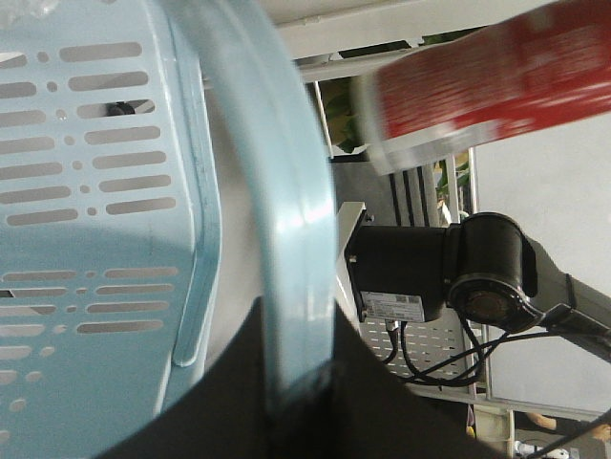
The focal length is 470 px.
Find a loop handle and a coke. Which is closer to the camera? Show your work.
Loop handle: pixel (297, 220), depth ≈ 7.3 cm
Coke: pixel (496, 80), depth ≈ 20.5 cm
Comparison: 7.3 < 20.5
Answer: loop handle
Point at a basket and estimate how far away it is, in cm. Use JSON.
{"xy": [96, 191], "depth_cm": 27.0}
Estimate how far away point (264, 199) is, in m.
0.07
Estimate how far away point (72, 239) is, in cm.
27.7
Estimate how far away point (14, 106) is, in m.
0.26
